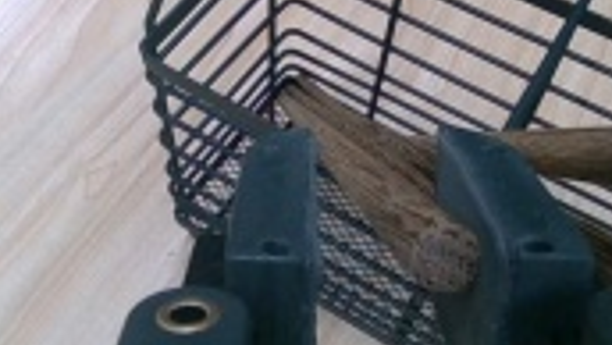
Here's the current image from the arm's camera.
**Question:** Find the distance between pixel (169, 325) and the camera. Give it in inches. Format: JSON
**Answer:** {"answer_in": 2.7}

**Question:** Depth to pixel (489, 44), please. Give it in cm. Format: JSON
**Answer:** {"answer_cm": 38.0}

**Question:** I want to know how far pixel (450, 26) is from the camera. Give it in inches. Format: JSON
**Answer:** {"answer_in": 15.2}

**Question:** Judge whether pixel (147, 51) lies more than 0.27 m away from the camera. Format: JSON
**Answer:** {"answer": false}

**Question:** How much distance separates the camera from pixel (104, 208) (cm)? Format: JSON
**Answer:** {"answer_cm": 32.2}

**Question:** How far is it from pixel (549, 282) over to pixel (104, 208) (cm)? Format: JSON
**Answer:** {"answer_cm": 26.8}

